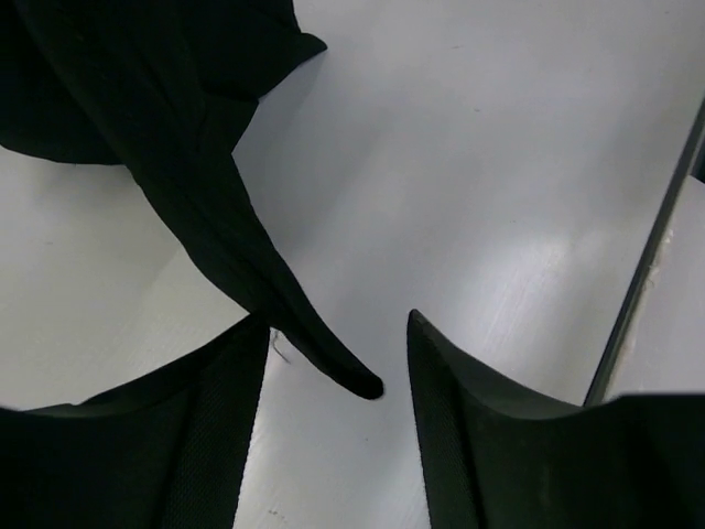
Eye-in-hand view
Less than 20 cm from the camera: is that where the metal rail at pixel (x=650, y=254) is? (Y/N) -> N
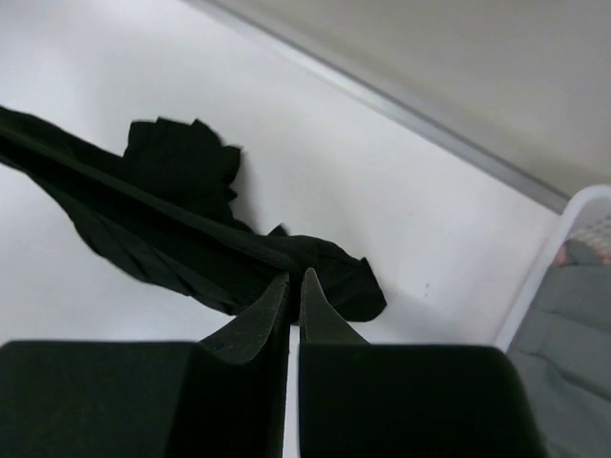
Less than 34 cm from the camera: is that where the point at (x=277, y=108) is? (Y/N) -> N
